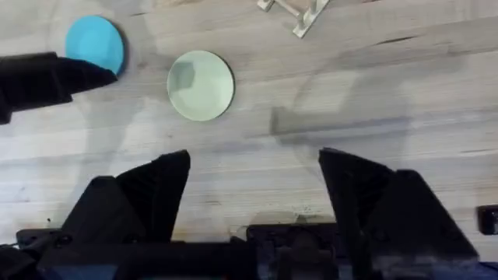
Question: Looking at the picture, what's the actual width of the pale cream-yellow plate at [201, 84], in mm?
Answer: I'd put it at 119 millimetres.

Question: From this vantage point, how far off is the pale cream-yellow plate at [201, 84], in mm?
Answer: It's roughly 472 millimetres from the lens.

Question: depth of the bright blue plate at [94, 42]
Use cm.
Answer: 49.4 centimetres from the camera.

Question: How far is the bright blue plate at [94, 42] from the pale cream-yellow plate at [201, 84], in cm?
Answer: About 20.6 centimetres, straight-line.

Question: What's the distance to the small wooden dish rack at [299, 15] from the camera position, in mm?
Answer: 420 millimetres or so.

